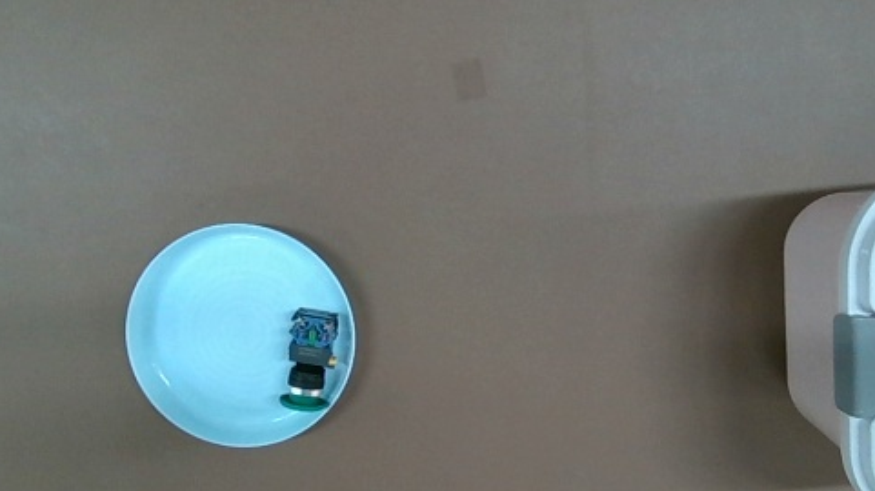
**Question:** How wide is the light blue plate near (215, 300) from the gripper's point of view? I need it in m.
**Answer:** roughly 0.184 m

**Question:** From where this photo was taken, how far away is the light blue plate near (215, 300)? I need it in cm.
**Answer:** The light blue plate near (215, 300) sits about 58.0 cm away.

